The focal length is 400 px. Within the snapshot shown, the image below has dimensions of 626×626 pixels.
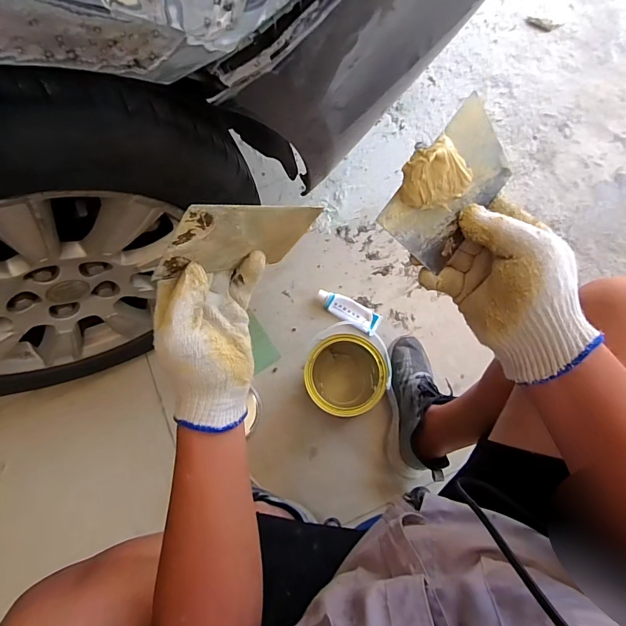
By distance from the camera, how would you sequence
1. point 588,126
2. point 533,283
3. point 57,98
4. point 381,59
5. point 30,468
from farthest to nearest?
point 588,126, point 30,468, point 381,59, point 57,98, point 533,283

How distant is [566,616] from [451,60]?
1.29 meters

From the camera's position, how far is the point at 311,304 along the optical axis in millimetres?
944

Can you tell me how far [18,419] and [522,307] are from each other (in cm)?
103.5

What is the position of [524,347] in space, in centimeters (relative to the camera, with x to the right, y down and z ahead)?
(16.7, 2.7, 31.4)

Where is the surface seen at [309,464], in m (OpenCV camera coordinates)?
(-0.007, 0.321, 0.840)

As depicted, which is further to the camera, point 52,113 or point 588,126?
point 588,126

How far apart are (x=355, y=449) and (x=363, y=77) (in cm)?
67.9

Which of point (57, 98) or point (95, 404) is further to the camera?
point (95, 404)

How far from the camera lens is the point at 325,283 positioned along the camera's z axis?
962 mm

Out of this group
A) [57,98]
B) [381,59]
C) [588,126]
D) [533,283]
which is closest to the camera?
[533,283]

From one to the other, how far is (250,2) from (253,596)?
531 mm

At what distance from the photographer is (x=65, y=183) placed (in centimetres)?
42.5

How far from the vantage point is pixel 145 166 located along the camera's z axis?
1.501ft

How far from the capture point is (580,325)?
0.30 metres

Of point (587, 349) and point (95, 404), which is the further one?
point (95, 404)

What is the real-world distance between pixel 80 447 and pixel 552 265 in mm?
1019

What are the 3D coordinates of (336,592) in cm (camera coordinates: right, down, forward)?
(2.0, 24.4, 34.6)

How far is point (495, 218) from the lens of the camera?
0.31 meters

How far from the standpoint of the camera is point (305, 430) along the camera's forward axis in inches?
33.93

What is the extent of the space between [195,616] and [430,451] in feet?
1.70

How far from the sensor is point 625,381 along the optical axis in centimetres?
30.1

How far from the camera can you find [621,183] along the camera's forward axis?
1.01 meters
